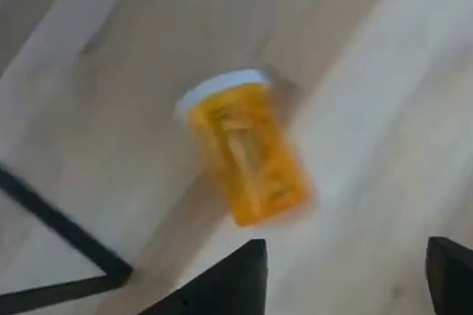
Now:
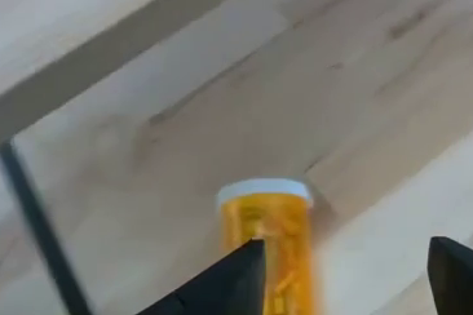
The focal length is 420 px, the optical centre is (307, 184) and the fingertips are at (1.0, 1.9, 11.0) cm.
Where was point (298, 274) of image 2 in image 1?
[279, 154]
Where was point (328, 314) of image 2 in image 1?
[317, 180]
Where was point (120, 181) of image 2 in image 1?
[78, 123]
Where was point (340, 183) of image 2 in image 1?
[293, 59]
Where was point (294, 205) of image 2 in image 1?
[254, 93]
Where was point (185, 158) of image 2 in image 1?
[132, 79]
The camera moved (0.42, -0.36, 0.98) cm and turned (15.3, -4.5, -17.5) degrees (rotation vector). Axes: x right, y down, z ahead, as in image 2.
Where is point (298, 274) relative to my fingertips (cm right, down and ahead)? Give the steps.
Same point in image 1: (279, 154)
Lens distortion: small
With the camera's turn undone = (279, 154) rotated by (-15.3, 4.5, 17.5) degrees = (305, 263)
Shift in y = 263 − 274 = -11 px
Pixels from centre = 263 − 184 = 79 px
Depth = (focal length × move down − pixels from centre × move ahead) ÷ shift = (420 × (-0.36) − 79 × 0.98) ÷ (-11) = (-151.2 − 77.42) ÷ (-11) = -228.62 ÷ (-11) = 20.8 cm
Right of the camera = (x − centre x) × depth ÷ focal length = (298 − 307) × 20.8 ÷ 420 = -0.4 cm
Down from the camera = (y − centre y) × depth ÷ focal length = (274 − 184) × 20.8 ÷ 420 = 4.5 cm
Offset = (right, down, depth) − fingertips = (-0.4, 4.5, 20.8) − (1.0, 1.9, 11.0) = (-1.4, 2.6, 9.8) cm
Between the fingers? no
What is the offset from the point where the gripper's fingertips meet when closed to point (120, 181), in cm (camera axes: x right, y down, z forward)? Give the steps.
Same point in image 1: (78, 123)
Lens distortion: small
With the camera's turn undone = (78, 123) rotated by (-15.3, 4.5, 17.5) degrees = (134, 177)
Shift in x = 134 − 120 = 14 px
Pixels from centre = 134 − 307 = -173 px
Depth = (focal length × move right − pixels from centre × move ahead) ÷ shift = (420 × 0.42 − (-173) × 0.98) ÷ 14 = (176.4 − (-169.54)) ÷ 14 = 345.94 ÷ 14 = 24.7 cm
Right of the camera = (x − centre x) × depth ÷ focal length = (120 − 307) × 24.7 ÷ 420 = -11.0 cm
Down from the camera = (y − centre y) × depth ÷ focal length = (181 − 184) × 24.7 ÷ 420 = -0.2 cm
Offset = (right, down, depth) − fingertips = (-11.0, -0.2, 24.7) − (1.0, 1.9, 11.0) = (-12.0, -2.1, 13.7) cm
Between the fingers? no
